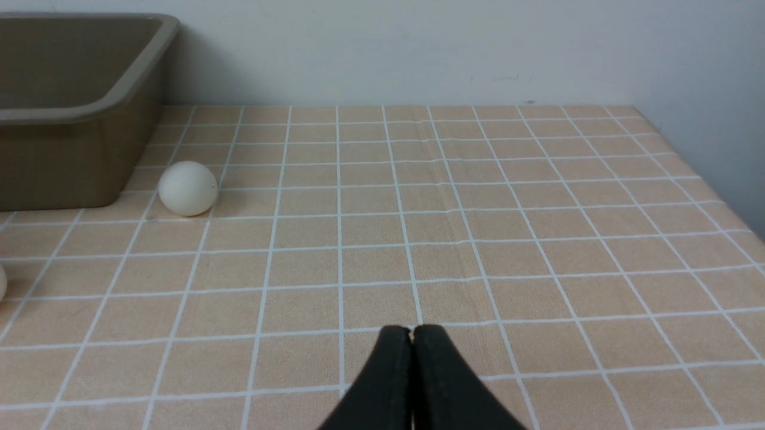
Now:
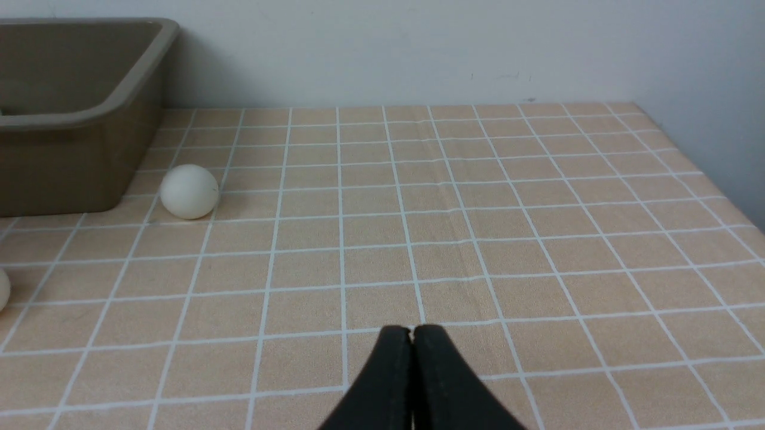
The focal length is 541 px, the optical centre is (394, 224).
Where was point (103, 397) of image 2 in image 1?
[99, 393]
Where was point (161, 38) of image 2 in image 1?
[162, 35]
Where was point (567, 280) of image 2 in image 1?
[564, 282]
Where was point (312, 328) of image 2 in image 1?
[309, 327]
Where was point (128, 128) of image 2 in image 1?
[128, 123]
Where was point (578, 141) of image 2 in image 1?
[577, 143]
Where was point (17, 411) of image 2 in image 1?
[12, 405]
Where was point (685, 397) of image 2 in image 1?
[681, 400]
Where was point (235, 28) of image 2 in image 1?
[235, 25]
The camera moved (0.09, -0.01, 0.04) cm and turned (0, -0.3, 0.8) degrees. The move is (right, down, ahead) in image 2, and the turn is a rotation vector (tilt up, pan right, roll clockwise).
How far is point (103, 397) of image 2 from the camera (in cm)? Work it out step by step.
In image 1: (99, 393)
Lens distortion: small
Without the rotation = (99, 393) rotated by (0, 0.3, -0.8) degrees = (105, 397)
Parallax in x = 105 - 103 = 2 px, too small to triangulate
Depth by eye ≈ 28.7 cm
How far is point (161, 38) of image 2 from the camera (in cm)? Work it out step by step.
In image 1: (162, 35)
Lens distortion: small
Without the rotation = (162, 35) rotated by (0, 0.3, -0.8) degrees = (163, 39)
Parallax in x = 163 - 161 = 2 px, too small to triangulate
Depth by eye ≈ 46.2 cm
